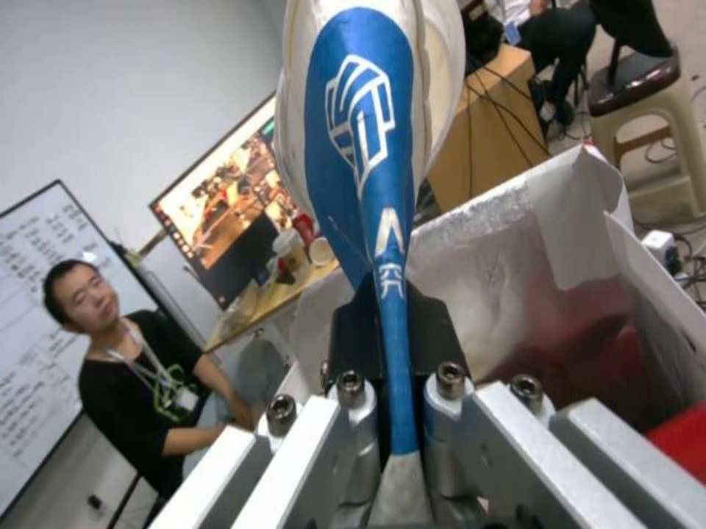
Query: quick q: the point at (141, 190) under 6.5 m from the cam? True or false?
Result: True.
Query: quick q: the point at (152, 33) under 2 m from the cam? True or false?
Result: False.
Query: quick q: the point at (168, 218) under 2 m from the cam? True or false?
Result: True.
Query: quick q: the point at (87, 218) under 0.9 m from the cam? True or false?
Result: False.
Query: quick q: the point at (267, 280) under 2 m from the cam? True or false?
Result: True.
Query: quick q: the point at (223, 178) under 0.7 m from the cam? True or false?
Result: False.
